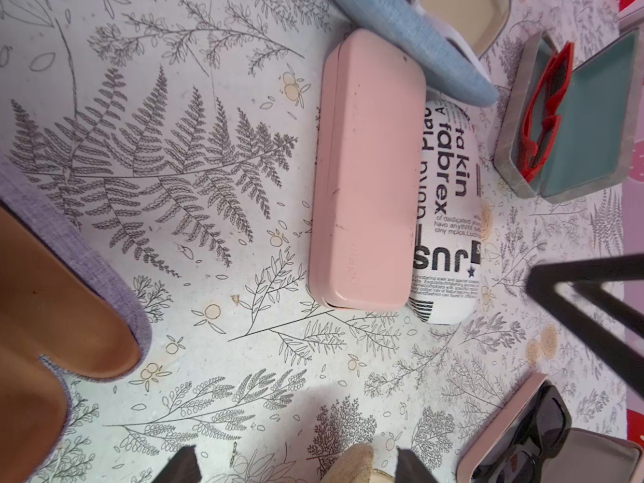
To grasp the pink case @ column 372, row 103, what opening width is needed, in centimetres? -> It's about 7.0 centimetres across.
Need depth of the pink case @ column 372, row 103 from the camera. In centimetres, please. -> Roughly 20.4 centimetres.
